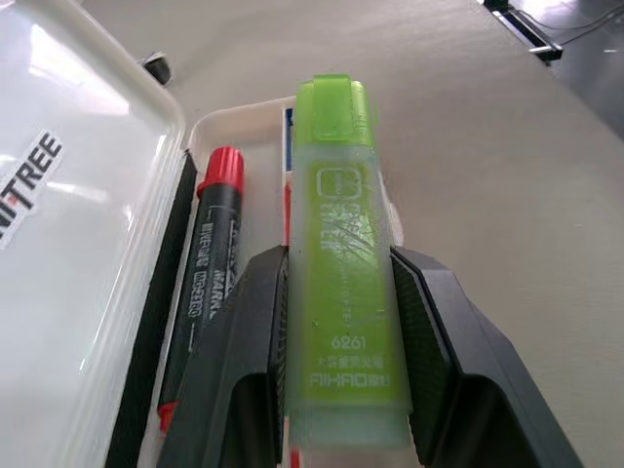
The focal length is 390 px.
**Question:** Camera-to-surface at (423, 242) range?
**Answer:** about 14.9 centimeters

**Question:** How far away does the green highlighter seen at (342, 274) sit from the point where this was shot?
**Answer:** about 8.5 centimeters

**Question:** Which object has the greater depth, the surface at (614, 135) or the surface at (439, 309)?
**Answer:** the surface at (614, 135)

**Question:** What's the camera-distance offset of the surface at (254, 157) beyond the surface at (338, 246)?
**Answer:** about 10.9 centimeters

